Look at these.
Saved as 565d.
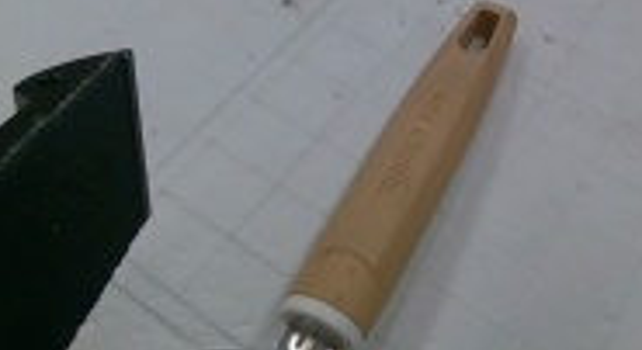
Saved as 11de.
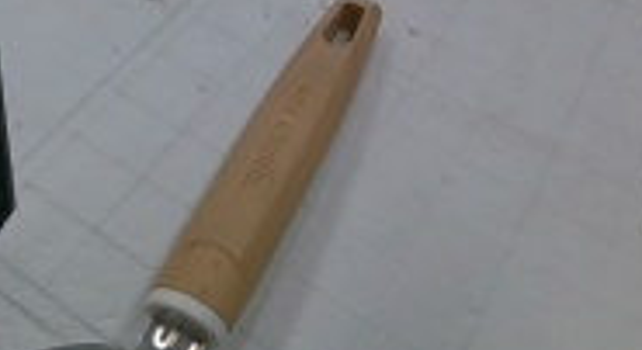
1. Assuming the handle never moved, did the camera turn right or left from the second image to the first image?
left
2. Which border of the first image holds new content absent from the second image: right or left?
left
